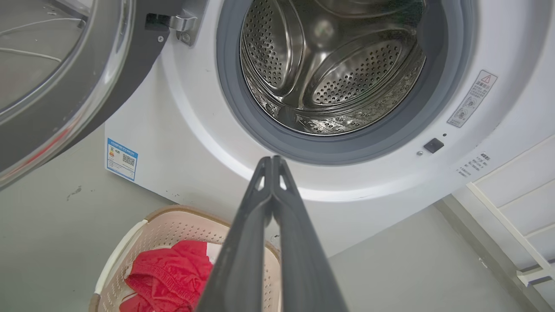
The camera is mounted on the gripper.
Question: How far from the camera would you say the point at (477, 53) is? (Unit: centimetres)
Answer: 25.3

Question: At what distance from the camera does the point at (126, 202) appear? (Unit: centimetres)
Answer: 50.2

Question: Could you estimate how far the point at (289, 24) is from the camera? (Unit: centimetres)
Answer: 60.2

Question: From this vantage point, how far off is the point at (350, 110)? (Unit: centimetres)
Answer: 71.1

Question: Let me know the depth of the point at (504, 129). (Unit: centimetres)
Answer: 28.4

